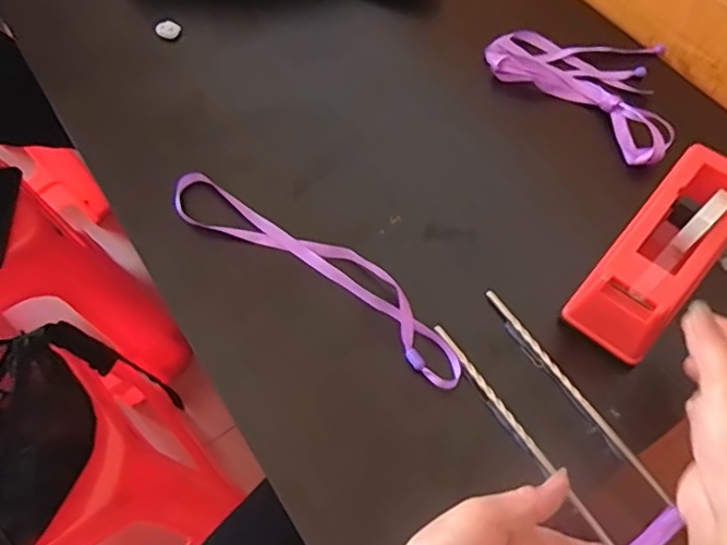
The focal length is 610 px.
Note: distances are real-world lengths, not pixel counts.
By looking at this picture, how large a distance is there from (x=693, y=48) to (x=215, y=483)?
0.834 m

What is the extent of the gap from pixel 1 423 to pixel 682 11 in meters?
0.796

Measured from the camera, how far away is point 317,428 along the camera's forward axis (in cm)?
48.3

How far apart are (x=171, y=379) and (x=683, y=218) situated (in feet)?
3.410

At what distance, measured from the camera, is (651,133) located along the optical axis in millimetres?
509

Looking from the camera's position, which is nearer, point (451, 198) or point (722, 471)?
point (722, 471)

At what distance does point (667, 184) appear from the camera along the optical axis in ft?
1.429

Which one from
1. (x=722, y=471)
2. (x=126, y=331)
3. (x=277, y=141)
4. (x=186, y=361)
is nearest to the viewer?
(x=722, y=471)

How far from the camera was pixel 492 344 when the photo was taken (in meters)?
0.449

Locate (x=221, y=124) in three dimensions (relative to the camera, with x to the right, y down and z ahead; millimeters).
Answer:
(-127, -132, 549)

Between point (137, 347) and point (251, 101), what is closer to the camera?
point (251, 101)

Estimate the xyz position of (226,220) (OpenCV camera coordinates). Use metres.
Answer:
(-0.112, -0.042, 0.501)

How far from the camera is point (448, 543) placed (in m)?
0.318

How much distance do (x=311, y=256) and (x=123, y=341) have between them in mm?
755

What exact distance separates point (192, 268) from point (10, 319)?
0.551 m

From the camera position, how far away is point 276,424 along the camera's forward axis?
0.489m

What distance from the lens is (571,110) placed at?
56.1cm

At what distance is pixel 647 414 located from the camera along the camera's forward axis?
0.428 metres

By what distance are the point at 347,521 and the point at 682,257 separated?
30.0 centimetres

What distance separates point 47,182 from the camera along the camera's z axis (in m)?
1.355

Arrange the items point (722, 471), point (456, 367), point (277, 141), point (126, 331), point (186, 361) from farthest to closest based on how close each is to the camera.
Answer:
point (186, 361), point (126, 331), point (277, 141), point (456, 367), point (722, 471)

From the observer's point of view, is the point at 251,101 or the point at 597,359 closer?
the point at 597,359

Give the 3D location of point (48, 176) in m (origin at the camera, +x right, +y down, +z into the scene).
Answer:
(-0.689, -0.211, 1.345)
